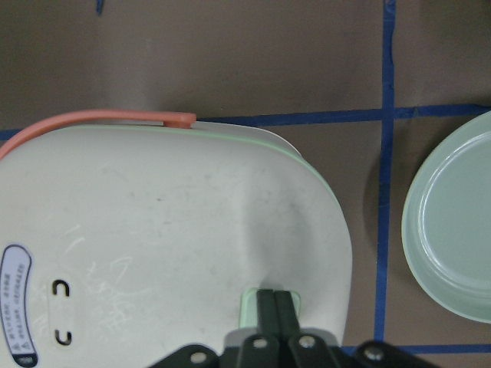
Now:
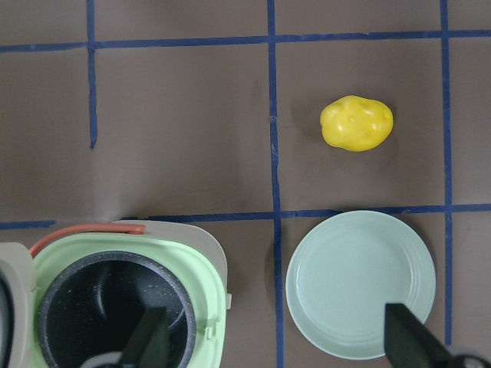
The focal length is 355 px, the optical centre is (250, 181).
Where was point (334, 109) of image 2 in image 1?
out of view
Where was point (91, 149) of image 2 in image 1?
[99, 15]
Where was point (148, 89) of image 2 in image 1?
out of view
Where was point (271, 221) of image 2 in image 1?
[379, 123]
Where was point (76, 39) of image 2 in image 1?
out of view
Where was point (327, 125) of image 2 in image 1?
out of view
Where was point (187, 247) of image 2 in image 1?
[283, 146]
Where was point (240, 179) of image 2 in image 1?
[331, 57]
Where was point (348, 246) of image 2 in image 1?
out of view
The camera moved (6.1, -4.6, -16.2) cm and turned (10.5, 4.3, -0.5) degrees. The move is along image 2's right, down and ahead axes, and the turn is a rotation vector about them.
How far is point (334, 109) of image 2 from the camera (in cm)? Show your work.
Match in image 1: out of view, so can't triangulate
Estimated depth ≈ 44.5 cm
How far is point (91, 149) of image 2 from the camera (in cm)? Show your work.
Match in image 1: (99, 15)
Lens distortion: small
Without the rotation = (99, 15) rotated by (-10.5, -4.3, 0.5) degrees = (79, 83)
Disparity in y = 83 - 149 = -66 px
Pixels from centre = 83 - 181 = -98 px
Depth = (focal length · move down - pixels from centre · move ahead) / disparity = (355 · (-4.6) - (-98) · (-16.2)) / (-66) = (-1633 - 1587.6) / (-66) = -3220.6 / (-66) = 48.8 cm
